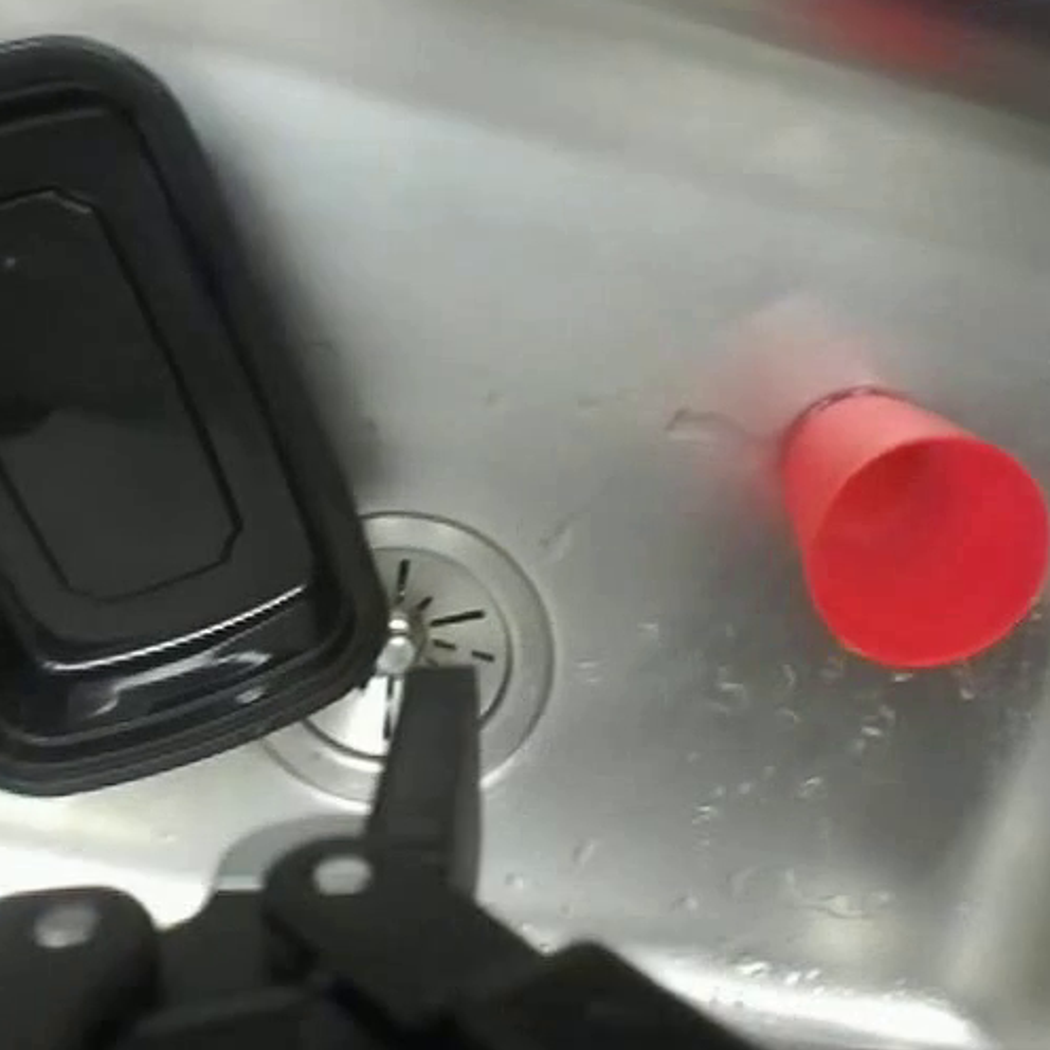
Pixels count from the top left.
measured depth of the black tray seen at (32,401) - 50.3 cm
the red cup seen at (921,528) depth (from camera) - 47.5 cm
width of the red cup seen at (921,528) - 7.5 cm
depth at the sink seen at (583,189) - 50.3 cm
